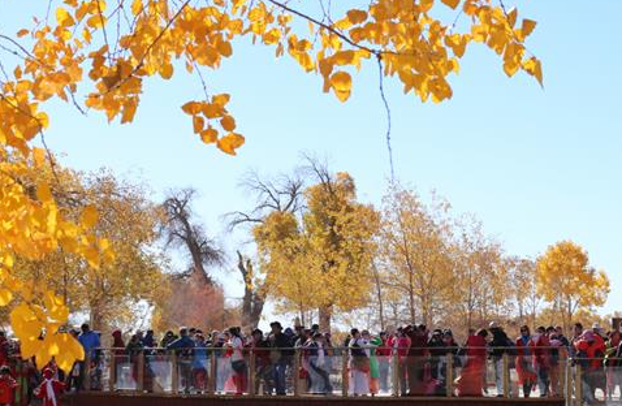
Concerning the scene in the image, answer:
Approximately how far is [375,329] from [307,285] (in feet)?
11.8

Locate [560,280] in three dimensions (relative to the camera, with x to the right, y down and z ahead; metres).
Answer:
(12.02, 3.74, 71.15)

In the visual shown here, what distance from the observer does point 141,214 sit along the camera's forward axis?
167 feet

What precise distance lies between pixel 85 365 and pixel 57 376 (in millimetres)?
663

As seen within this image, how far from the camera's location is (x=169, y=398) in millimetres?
31408

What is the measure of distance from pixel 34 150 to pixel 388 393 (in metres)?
22.0

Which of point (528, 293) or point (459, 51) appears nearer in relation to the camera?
point (459, 51)

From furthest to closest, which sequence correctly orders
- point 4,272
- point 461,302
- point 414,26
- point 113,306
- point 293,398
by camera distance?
1. point 461,302
2. point 113,306
3. point 293,398
4. point 4,272
5. point 414,26

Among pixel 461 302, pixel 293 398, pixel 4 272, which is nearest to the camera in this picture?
pixel 4 272

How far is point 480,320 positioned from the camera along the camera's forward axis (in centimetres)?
6173

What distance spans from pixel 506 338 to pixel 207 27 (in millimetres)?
21728

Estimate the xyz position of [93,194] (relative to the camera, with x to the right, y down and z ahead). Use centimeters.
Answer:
(-692, -27, 4727)

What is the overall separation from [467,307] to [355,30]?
55589 millimetres

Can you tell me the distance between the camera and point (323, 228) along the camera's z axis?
2739 inches

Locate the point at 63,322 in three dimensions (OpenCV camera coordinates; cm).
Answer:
(-110, 53, 663)

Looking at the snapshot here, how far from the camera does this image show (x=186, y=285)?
75908 millimetres

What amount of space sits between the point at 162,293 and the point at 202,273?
71.4ft

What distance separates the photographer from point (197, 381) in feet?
102

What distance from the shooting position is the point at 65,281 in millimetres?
44383

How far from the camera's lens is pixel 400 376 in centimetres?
2879

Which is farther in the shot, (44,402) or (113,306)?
(113,306)

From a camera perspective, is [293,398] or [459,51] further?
[293,398]

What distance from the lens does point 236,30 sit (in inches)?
317
